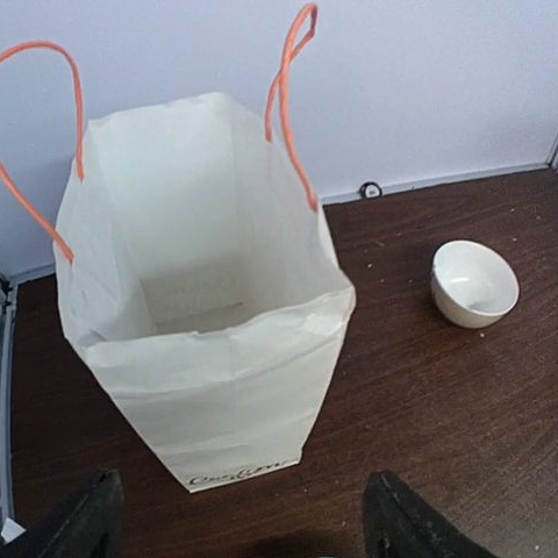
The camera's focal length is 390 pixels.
Does the end effector need a leftward or rightward shift to align with the white paper bag @ (x=207, y=299)? Reply in plain English.

Left, judging by the image.

How far ahead, along the approach direction, is the white paper bag @ (x=207, y=299) from the gripper fingers? Reply in plain English.

Close to 13.5 inches.

